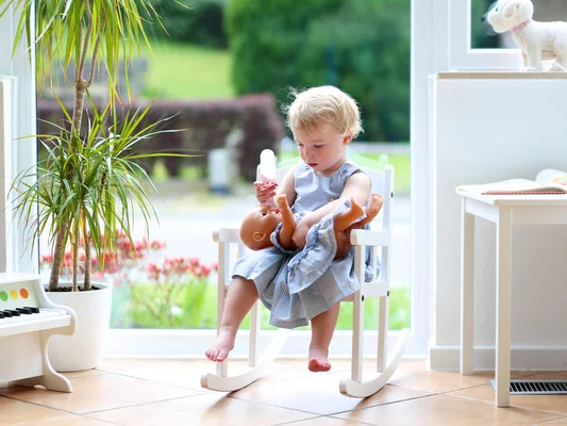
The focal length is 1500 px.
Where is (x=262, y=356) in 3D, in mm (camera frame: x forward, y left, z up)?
(4866, 69, -464)

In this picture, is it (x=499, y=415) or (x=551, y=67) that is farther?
(x=551, y=67)

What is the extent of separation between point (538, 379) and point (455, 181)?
0.74 metres

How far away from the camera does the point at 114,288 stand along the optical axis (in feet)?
18.1

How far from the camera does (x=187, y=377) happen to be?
4841mm

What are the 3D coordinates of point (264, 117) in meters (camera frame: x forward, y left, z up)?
(5.37, 0.07, 0.34)

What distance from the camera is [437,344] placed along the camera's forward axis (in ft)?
16.9

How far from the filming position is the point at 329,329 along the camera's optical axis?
416 centimetres

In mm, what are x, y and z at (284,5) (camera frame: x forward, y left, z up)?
(5348, -4, 737)

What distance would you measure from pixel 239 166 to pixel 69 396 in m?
1.29

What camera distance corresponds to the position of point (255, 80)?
5383 mm

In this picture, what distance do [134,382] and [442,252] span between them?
117cm

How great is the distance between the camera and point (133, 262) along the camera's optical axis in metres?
5.49

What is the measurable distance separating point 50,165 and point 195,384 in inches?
37.3

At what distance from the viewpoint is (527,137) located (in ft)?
16.8

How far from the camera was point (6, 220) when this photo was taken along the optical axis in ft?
16.8

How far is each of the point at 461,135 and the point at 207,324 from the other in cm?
118

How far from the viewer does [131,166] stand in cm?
515

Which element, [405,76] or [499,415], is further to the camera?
[405,76]

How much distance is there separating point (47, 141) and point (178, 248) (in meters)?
0.62

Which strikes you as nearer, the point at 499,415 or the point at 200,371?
the point at 499,415
